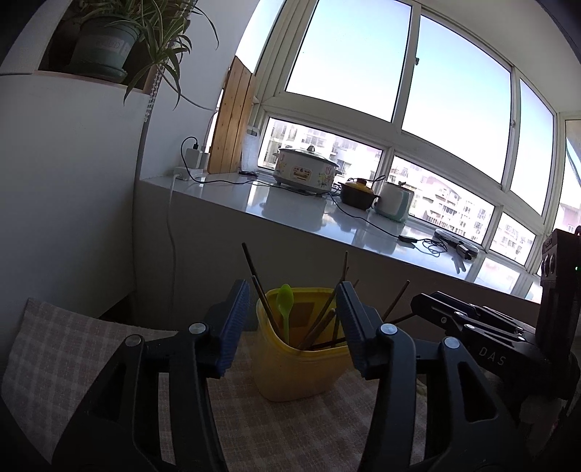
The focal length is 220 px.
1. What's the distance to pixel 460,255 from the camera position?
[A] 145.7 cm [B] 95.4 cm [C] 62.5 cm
[C]
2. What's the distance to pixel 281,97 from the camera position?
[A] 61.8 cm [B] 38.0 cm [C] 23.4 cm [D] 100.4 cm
[D]
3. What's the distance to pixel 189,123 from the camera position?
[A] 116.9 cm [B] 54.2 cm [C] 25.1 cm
[B]
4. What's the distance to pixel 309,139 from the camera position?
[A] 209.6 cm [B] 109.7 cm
[B]
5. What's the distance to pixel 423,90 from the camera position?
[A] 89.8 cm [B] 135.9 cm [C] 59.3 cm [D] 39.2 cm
[A]
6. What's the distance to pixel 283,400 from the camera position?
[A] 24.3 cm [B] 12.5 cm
[A]
